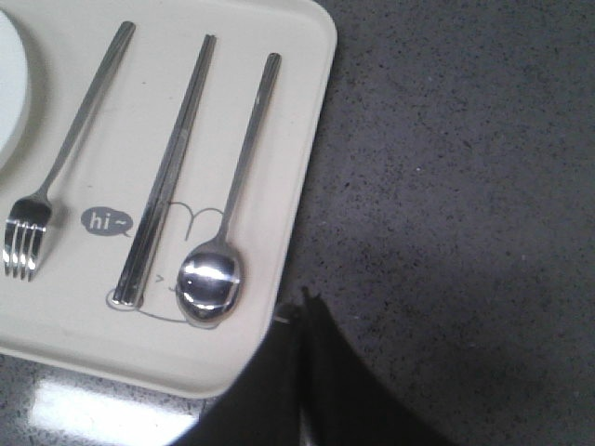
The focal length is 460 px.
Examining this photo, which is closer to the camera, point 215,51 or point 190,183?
point 190,183

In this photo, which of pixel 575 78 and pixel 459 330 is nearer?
pixel 459 330

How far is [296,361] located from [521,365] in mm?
215

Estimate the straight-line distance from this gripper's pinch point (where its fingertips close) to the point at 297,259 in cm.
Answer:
15.6

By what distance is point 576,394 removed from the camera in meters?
0.248

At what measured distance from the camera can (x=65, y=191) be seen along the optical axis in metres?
0.285

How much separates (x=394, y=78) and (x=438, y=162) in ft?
0.216

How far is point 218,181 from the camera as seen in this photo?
28.6cm

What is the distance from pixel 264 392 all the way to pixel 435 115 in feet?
0.861

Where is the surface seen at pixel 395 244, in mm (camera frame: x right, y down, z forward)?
(60, 19, 274)

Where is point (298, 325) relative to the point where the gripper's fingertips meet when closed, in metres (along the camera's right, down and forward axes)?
(-0.002, -0.007, -0.017)

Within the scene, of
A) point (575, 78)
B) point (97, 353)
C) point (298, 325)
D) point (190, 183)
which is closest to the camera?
point (298, 325)

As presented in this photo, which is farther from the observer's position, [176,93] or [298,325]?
[176,93]

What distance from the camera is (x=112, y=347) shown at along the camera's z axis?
25.6 centimetres

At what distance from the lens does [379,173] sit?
0.288 meters

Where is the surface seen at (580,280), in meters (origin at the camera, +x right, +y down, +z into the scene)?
(0.165, 0.039, 0.267)

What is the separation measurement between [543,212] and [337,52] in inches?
6.59

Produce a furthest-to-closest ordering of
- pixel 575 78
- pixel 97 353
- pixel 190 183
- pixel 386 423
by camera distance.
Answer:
pixel 575 78 → pixel 190 183 → pixel 97 353 → pixel 386 423

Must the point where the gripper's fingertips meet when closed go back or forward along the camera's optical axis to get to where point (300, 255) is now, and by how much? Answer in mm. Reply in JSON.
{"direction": "forward", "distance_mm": 156}

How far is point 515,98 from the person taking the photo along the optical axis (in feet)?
0.997

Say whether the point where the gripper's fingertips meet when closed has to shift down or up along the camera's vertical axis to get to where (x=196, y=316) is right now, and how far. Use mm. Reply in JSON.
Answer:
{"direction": "down", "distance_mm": 27}

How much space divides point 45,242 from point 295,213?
150 mm

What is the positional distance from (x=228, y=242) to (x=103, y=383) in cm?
10.2

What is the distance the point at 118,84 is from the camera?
30.8 cm

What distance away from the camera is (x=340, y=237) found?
0.276 meters

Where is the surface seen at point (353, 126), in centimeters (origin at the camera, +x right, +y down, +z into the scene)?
(3.9, -5.6, 29.9)

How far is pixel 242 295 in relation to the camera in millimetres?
265
